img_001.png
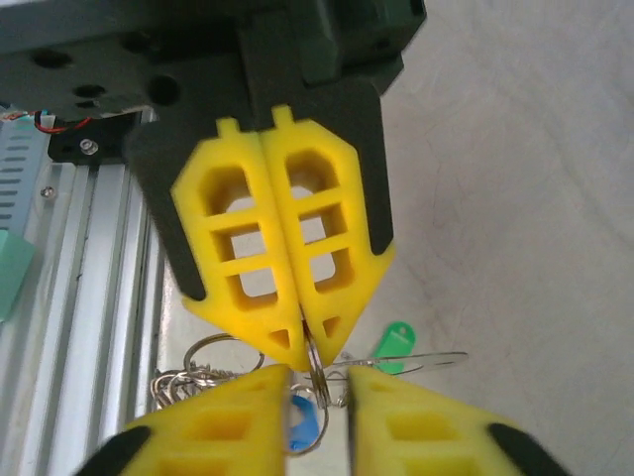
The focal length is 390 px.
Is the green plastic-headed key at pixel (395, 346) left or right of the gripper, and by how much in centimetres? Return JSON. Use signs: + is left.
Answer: {"left_cm": -5.8}
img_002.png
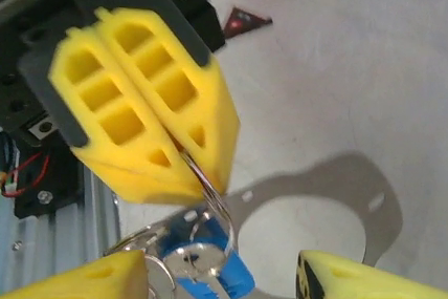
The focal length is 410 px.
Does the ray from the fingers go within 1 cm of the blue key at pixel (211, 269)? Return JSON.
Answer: {"value": false}
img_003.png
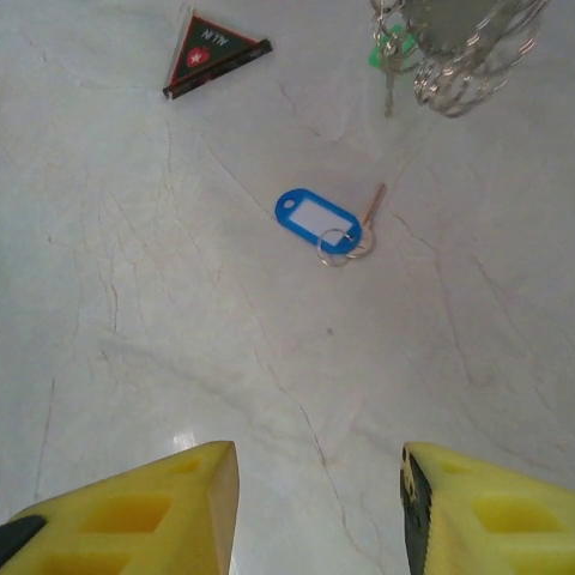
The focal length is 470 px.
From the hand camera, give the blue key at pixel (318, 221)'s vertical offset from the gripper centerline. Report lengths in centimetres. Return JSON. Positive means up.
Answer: {"up_cm": 0.1}
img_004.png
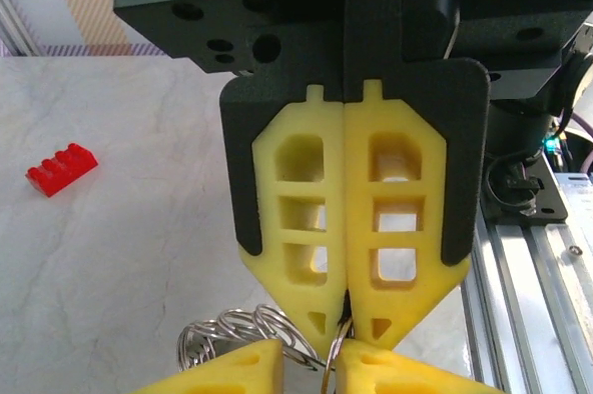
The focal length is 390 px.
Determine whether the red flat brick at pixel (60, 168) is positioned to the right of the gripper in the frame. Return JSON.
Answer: {"value": false}
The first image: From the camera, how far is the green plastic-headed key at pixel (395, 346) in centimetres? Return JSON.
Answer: {"value_cm": 28.4}
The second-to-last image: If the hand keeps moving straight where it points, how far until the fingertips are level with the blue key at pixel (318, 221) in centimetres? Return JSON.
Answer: {"value_cm": 15.3}
